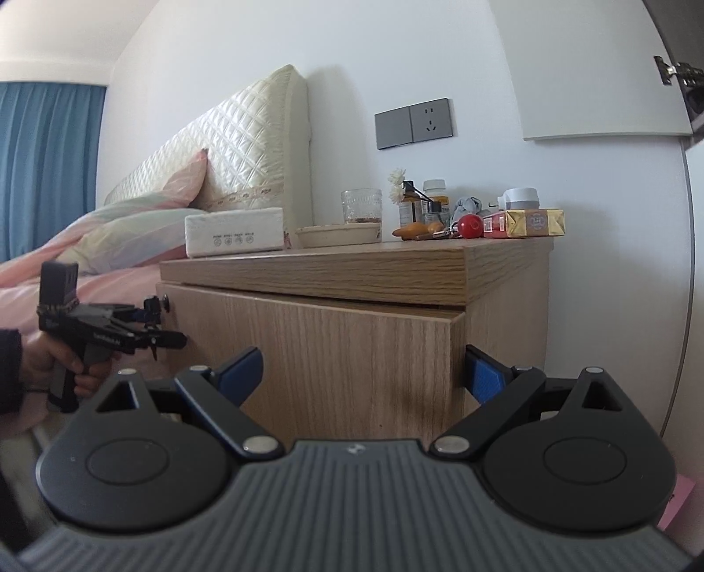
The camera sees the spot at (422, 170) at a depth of 649 millimetres.
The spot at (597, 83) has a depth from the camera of 395 millimetres.
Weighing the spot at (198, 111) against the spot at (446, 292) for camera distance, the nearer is the spot at (446, 292).
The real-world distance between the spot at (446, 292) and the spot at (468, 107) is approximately 589 millimetres.
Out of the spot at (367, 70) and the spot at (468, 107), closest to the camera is the spot at (468, 107).
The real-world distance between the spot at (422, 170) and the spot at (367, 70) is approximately 298 millimetres.
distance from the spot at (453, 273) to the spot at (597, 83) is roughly 588 millimetres
